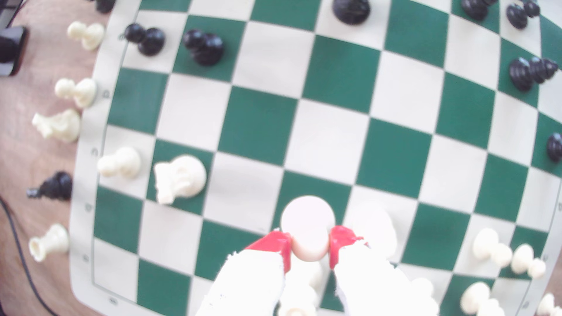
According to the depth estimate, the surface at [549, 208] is 18 cm from the camera.
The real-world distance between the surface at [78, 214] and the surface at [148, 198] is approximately 6 cm.
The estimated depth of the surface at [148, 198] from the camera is 20 cm.
